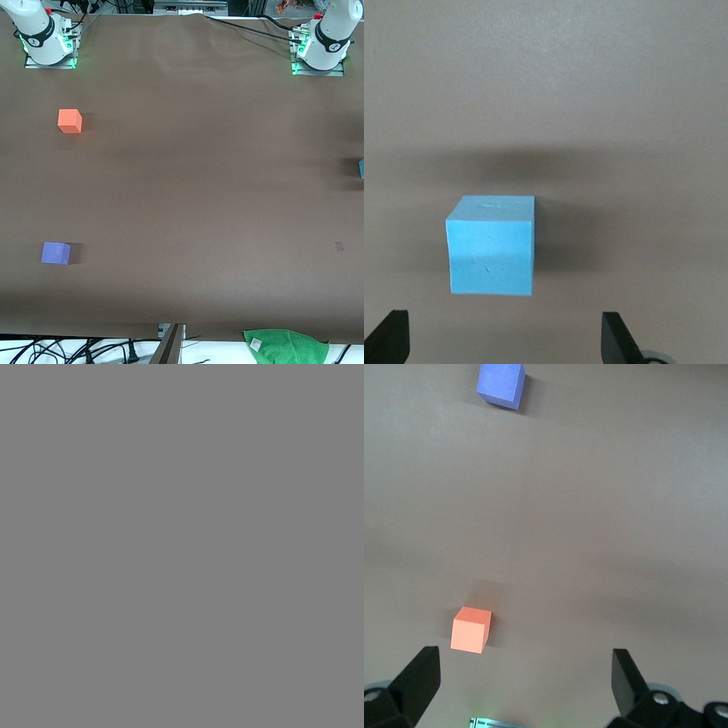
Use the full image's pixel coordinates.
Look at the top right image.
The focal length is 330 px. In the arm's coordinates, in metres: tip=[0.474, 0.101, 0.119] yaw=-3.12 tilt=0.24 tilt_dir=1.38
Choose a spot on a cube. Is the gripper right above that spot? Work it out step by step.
Cube: at (491, 245)
Going straight down, the gripper lands at: (516, 257)
Gap right in the image ≈ -0.017 m
Gap up in the image ≈ 0.009 m
Image right, in the arm's axes = (cos(yaw), sin(yaw)) = (cos(-3.12), sin(-3.12)) = (-1.000, -0.022)
Image up, in the arm's axes = (-sin(yaw), cos(yaw)) = (0.022, -1.000)
Move = gap right · image right + gap up · image up = -0.017 · (-1.000, -0.022) + 0.009 · (0.022, -1.000) = (0.017, -0.009) m
Goal = tip + move = (0.474, 0.101) + (0.017, -0.009) = (0.491, 0.092) m
Distance to move = √(0.017² + (-0.009)²) = 0.019 m
Lined up (within 0.02 m)? 0.019 < 0.02, so yes
